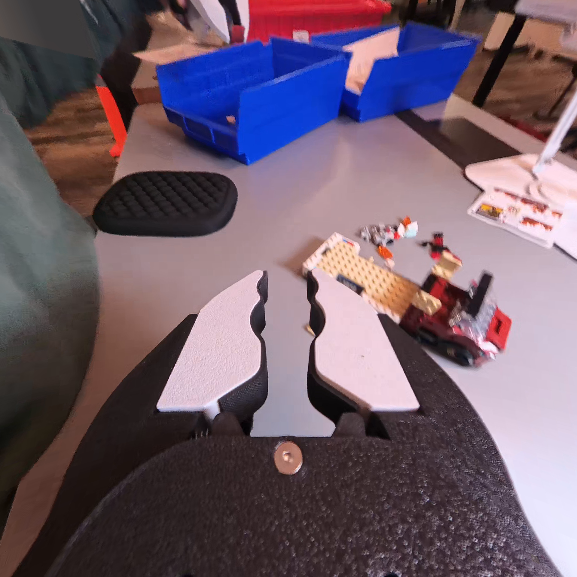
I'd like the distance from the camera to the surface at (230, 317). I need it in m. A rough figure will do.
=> About 0.09 m from the camera.
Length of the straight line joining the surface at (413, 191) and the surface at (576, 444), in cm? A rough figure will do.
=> I'd say 32 cm.
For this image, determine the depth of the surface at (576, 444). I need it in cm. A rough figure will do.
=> Its depth is about 18 cm.
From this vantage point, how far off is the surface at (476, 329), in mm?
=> About 186 mm from the camera.
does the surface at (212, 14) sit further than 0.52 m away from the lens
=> no
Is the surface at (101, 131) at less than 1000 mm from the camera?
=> no
